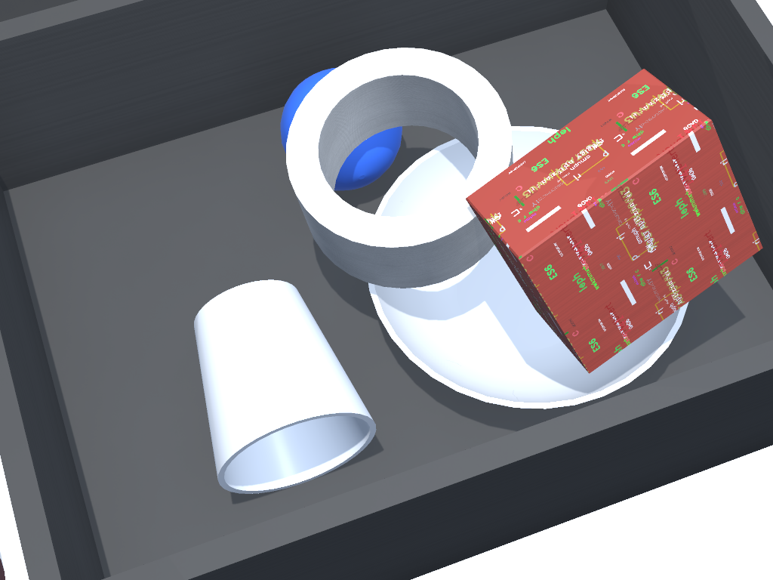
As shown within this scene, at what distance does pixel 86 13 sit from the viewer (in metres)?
0.606

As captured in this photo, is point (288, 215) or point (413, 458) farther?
point (288, 215)

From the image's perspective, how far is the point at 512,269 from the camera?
22.37 inches

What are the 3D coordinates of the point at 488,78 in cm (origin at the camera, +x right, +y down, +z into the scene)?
(6.1, -12.6, 73.0)

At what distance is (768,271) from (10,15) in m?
0.473

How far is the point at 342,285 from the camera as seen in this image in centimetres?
66.5

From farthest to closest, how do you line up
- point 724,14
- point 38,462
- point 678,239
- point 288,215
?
point 288,215 → point 724,14 → point 678,239 → point 38,462

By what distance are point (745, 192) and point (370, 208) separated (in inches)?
8.03

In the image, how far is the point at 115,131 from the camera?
687mm

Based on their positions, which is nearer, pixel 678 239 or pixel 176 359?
pixel 678 239

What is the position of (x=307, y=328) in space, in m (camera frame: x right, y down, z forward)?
(-0.038, 0.019, 0.584)

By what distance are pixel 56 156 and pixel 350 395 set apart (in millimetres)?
241

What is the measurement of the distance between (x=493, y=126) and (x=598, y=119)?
0.055 metres

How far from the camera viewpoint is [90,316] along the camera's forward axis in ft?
2.158

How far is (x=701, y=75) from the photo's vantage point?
2.166ft

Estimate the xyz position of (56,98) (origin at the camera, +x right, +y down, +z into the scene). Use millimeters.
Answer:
(-174, -101, 647)

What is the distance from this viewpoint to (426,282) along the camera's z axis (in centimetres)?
59.4

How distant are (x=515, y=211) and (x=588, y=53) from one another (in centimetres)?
24.5

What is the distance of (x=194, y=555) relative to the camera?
475 mm

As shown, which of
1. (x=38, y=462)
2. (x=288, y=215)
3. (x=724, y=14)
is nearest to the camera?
(x=38, y=462)

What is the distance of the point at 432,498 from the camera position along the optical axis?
0.494 m

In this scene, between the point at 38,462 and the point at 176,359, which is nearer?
the point at 38,462

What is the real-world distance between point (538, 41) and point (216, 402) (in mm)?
318
